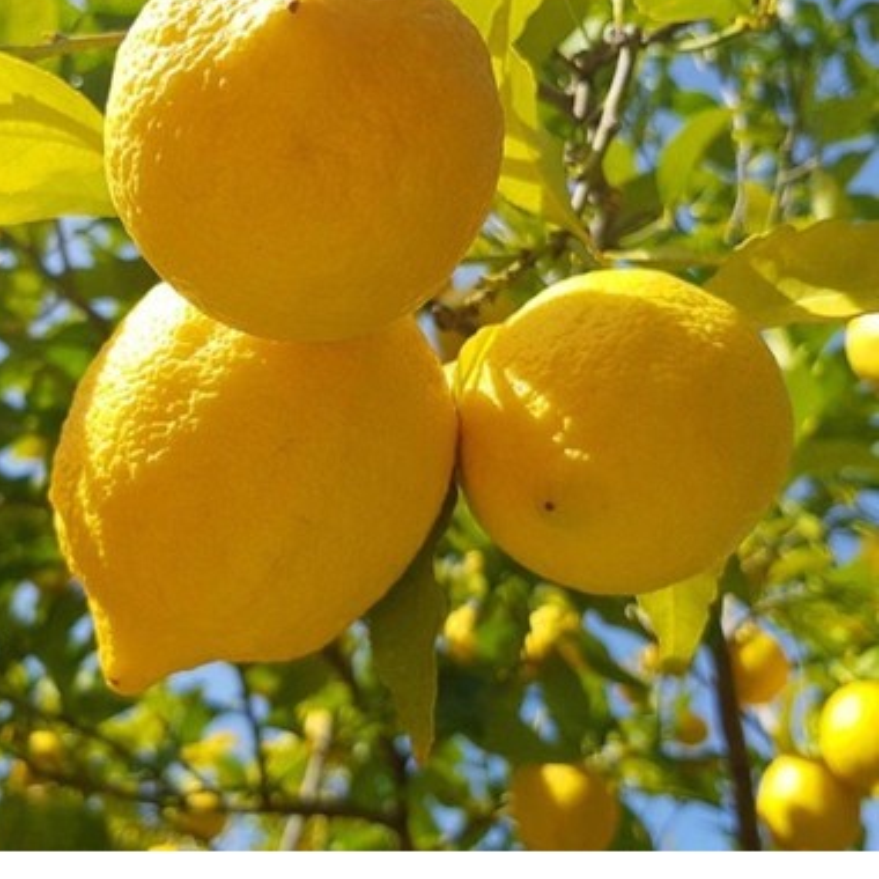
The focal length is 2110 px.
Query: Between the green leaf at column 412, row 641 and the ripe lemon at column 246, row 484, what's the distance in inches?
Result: Straight line: 2.1 inches.
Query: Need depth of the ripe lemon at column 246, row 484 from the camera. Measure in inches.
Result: The ripe lemon at column 246, row 484 sits about 14.0 inches away.
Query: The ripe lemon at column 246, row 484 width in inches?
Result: Looks like 2.7 inches.
